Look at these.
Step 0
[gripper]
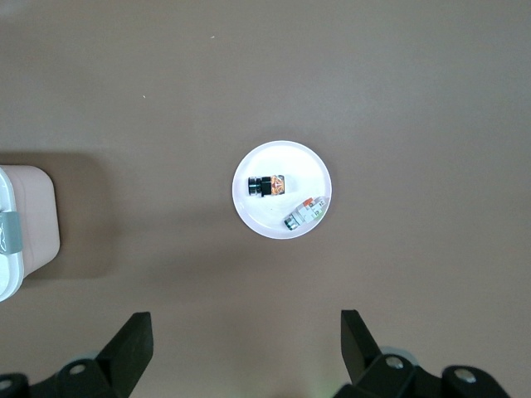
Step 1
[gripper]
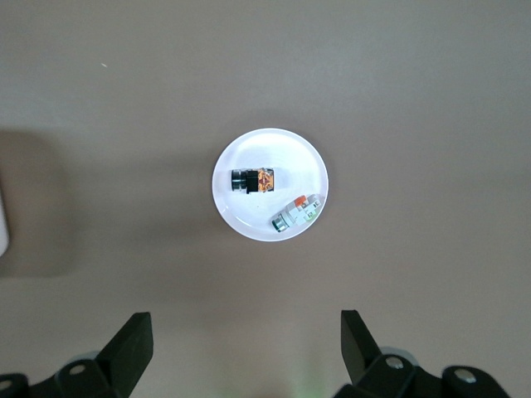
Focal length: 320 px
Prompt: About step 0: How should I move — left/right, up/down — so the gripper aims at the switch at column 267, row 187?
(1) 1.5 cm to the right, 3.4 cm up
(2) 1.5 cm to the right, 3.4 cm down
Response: 1

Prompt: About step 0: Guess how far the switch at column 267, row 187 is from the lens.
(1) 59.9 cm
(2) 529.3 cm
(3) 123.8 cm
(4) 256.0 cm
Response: 1

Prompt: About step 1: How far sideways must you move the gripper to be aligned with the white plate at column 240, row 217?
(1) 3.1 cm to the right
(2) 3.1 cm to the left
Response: 2

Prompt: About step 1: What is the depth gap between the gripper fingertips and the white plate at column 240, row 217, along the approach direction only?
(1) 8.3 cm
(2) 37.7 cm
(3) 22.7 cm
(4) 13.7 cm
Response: 2

